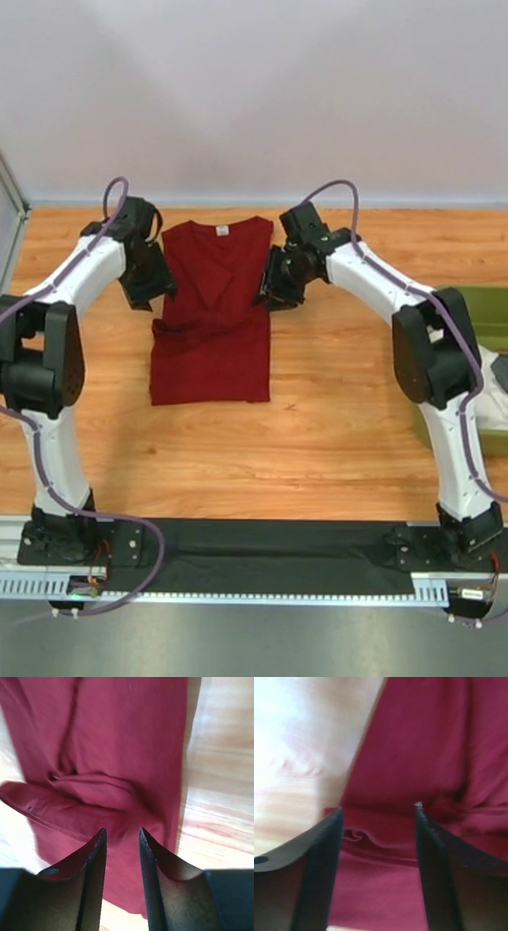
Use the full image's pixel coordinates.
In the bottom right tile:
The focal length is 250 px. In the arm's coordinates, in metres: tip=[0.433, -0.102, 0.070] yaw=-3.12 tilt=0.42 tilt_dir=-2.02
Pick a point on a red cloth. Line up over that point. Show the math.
Red cloth: pixel (469, 725)
Going straight down, the gripper lands at: (365, 777)
Gap right in the picture ≈ 0.077 m
Gap up in the picture ≈ 0.040 m
Picture right, in the arm's axes = (cos(yaw), sin(yaw)) = (cos(-3.12), sin(-3.12)) = (-1.000, -0.022)
Picture up, in the arm's axes = (-sin(yaw), cos(yaw)) = (0.022, -1.000)
Move = gap right * picture right + gap up * picture up = 0.077 * (-1.000, -0.022) + 0.040 * (0.022, -1.000) = (-0.076, -0.042) m
New position = tip + move = (0.433, -0.102) + (-0.076, -0.042) = (0.357, -0.144) m
Length of the move = sqrt((-0.076)^2 + (-0.042)^2) = 0.087 m
Lined up before the move (within 0.02 m)? 0.087 >= 0.02, so no
